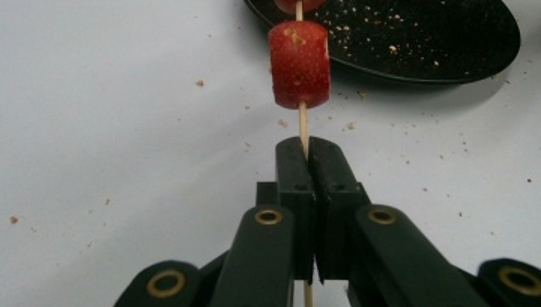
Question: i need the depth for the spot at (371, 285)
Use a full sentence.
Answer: Along the camera's viewing axis, the spot at (371, 285) is 2.7 inches out.

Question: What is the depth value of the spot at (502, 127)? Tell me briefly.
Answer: The spot at (502, 127) sits 7.8 inches from the camera.

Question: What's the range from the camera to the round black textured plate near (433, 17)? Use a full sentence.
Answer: From where the picture was taken, the round black textured plate near (433, 17) is about 9.8 inches away.

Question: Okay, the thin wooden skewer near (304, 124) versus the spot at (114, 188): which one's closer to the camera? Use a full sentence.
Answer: Checking the thin wooden skewer near (304, 124) against the spot at (114, 188), the one with less depth is the thin wooden skewer near (304, 124).

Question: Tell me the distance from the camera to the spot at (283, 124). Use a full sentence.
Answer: The distance between the lens and the spot at (283, 124) is 7.0 inches.

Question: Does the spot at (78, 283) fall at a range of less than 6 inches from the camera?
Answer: Yep

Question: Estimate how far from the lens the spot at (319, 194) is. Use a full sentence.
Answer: From the viewpoint of this photo, the spot at (319, 194) is 3.3 inches away.

